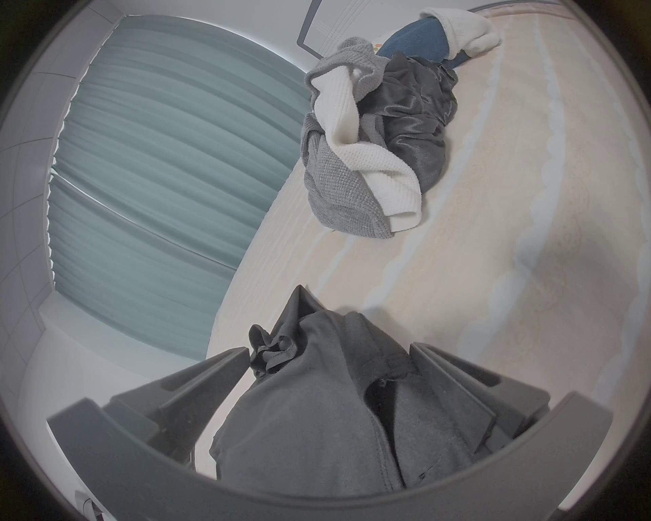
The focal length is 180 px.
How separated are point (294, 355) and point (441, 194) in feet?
0.631

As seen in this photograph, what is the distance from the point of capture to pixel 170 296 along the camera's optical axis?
1.343 metres

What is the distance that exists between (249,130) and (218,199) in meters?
0.574

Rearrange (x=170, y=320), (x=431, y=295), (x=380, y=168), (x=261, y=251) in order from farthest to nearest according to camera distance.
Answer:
(x=170, y=320) → (x=261, y=251) → (x=380, y=168) → (x=431, y=295)

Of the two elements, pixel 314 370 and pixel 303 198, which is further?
pixel 303 198

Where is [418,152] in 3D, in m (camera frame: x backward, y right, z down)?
(-0.118, 0.076, -0.088)

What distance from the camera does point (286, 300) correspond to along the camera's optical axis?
27.1 centimetres

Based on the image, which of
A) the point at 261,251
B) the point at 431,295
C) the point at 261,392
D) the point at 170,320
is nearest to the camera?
the point at 431,295

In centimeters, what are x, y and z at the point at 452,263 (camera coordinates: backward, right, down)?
(-9.8, 8.2, 0.1)

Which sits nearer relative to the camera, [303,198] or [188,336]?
[303,198]

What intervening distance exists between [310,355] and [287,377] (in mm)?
42

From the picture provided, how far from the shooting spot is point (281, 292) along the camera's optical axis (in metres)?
0.301

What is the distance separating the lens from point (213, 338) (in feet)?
3.277

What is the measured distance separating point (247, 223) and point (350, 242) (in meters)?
1.363

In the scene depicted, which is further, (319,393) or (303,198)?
(303,198)

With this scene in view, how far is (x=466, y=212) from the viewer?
0.100 m

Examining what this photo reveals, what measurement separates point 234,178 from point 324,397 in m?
1.457

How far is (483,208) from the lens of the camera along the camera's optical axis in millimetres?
90

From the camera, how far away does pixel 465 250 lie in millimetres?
93

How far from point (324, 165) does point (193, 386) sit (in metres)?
0.185

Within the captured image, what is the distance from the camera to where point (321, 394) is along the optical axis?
11.6 centimetres

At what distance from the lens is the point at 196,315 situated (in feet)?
5.021

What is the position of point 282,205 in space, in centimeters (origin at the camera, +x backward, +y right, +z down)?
(-67.9, -17.0, -22.3)
